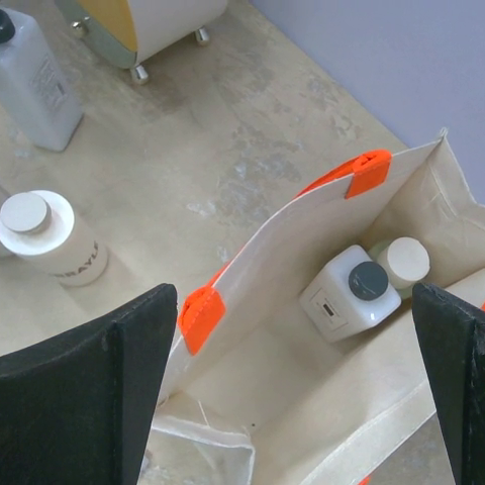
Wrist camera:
(1) what sideways move puts the gripper in line with the white bottle @ (x=10, y=55), in cm?
Solution: Left by 29.2 cm
(2) How far should I advance the hand so its fingertips are level with the white bottle @ (x=10, y=55), in cm?
Solution: 32.5 cm
